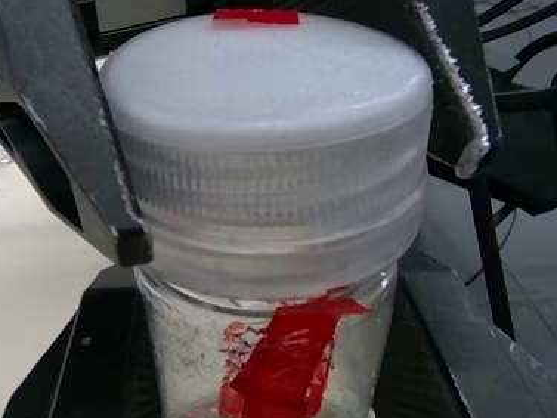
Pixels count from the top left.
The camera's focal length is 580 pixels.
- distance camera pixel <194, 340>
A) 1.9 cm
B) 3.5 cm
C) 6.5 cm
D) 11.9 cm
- C) 6.5 cm
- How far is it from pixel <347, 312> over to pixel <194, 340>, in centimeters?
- 1.7 cm
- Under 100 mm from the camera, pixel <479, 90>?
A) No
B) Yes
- B) Yes
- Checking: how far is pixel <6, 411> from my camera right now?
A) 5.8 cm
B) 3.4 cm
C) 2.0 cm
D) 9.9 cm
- A) 5.8 cm
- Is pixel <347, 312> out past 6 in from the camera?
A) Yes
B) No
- B) No
